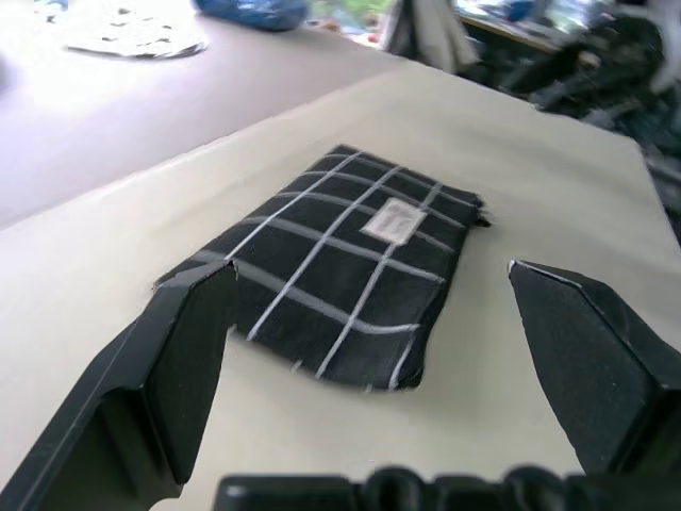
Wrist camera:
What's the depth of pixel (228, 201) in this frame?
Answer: Roughly 286 millimeters
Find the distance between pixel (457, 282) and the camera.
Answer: Roughly 270 millimeters
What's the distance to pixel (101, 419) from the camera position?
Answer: Roughly 57 millimeters
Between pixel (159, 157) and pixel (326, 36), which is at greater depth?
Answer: Pixel (326, 36)
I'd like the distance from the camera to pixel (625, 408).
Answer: Roughly 64 millimeters
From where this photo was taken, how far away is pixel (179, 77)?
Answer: Roughly 444 millimeters
